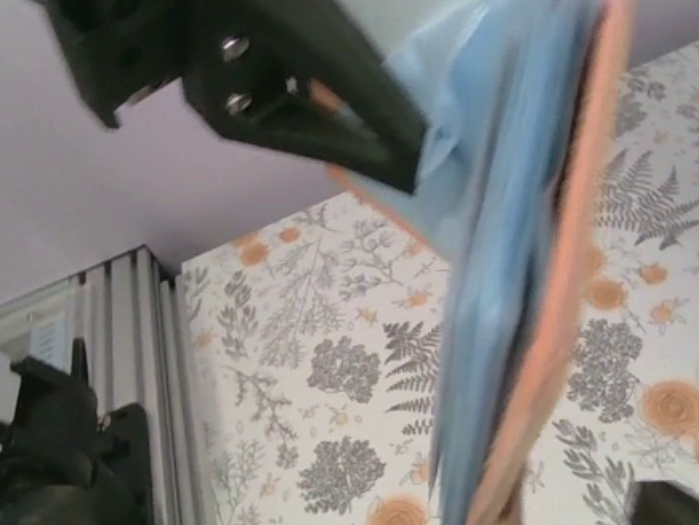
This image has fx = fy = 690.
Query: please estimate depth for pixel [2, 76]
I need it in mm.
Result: approx. 585 millimeters
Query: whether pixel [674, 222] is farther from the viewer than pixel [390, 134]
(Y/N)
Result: Y
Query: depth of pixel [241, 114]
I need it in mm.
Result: approx. 191 millimeters
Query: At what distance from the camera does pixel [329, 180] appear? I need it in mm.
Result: approx. 738 millimeters
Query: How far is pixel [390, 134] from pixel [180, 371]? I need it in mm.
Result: approx. 482 millimeters
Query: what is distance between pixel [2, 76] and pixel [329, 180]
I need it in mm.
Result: approx. 321 millimeters
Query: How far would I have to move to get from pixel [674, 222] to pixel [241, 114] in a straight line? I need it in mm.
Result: approx. 455 millimeters
